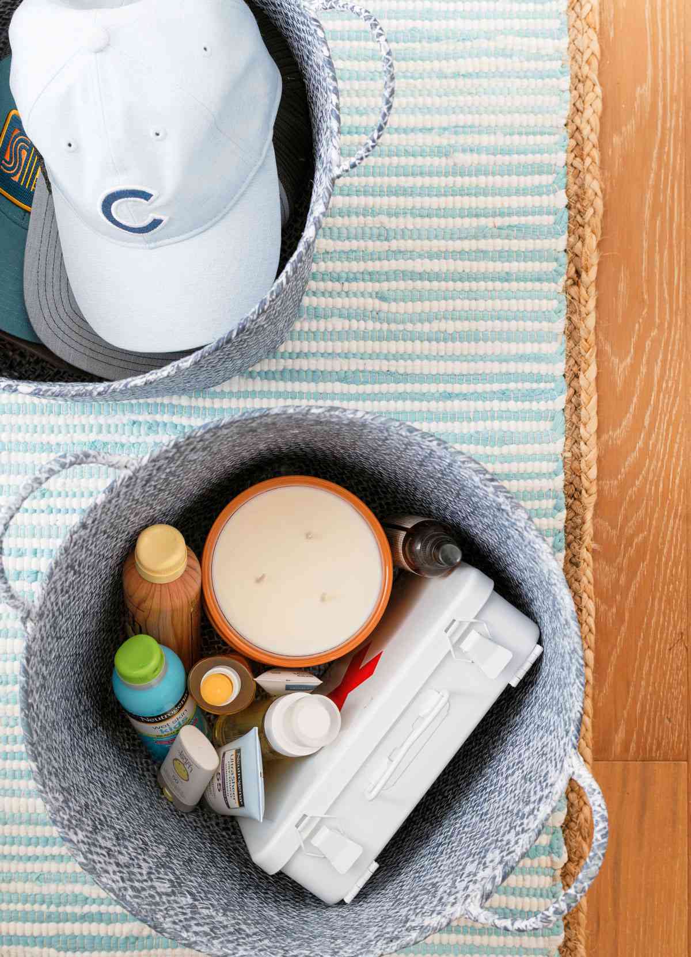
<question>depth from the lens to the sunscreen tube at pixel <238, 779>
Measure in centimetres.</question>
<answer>85.2 centimetres.</answer>
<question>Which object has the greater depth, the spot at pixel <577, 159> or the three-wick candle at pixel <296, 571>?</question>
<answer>The spot at pixel <577, 159>.</answer>
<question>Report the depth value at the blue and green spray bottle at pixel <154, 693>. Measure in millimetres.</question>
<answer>835 millimetres.</answer>
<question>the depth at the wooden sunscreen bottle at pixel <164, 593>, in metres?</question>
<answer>0.832 metres.</answer>
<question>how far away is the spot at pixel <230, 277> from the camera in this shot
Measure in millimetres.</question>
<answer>801 millimetres.</answer>
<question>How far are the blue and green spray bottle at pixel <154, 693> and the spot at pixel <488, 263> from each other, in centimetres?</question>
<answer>45.0 centimetres.</answer>
